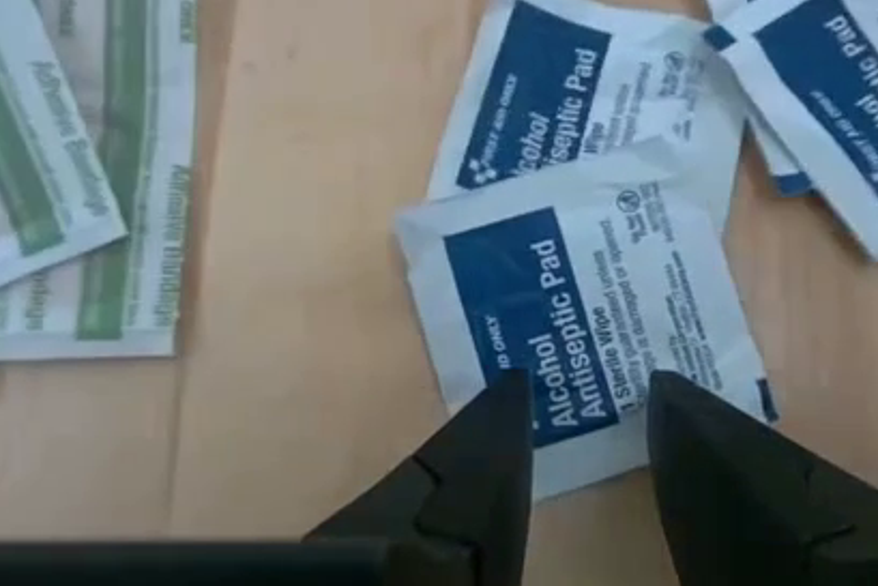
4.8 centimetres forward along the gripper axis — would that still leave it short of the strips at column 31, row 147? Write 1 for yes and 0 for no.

0

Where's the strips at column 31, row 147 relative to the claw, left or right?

left

